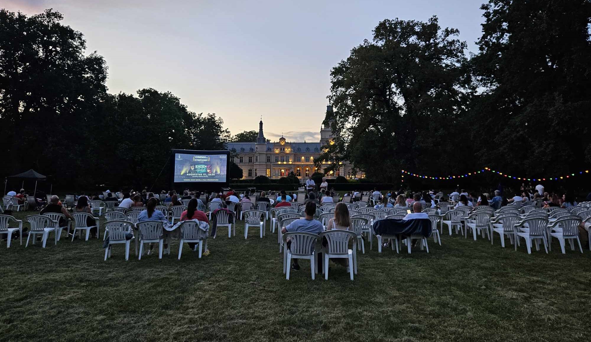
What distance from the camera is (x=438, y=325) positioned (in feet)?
9.75

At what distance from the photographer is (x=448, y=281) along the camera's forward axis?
14.1ft

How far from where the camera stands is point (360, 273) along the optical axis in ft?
15.5

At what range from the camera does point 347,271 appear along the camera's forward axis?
483 cm

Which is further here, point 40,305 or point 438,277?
point 438,277

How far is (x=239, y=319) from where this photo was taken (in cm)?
310

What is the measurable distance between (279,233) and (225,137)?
1471 inches

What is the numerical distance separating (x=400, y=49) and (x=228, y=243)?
1925 cm

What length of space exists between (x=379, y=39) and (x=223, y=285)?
2338 cm

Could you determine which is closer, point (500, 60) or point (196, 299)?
point (196, 299)

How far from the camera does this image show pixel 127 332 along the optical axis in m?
2.82

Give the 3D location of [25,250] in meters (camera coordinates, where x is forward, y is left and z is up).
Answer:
(6.27, 5.15, -1.51)

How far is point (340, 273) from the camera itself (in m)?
4.73

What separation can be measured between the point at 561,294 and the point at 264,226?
5655 mm

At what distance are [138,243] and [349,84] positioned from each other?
20250 millimetres

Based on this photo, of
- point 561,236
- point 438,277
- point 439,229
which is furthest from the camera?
point 439,229

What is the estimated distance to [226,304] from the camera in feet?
11.4

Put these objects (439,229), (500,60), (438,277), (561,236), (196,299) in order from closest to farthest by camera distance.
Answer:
1. (196,299)
2. (438,277)
3. (561,236)
4. (439,229)
5. (500,60)

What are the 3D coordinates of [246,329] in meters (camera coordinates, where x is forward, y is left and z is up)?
(2.89, 0.43, -1.39)

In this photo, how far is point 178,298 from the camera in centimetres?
368

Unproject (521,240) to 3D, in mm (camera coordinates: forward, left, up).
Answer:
(7414, -5102, -1580)

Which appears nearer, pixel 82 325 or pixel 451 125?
pixel 82 325

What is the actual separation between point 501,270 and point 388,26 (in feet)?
71.8
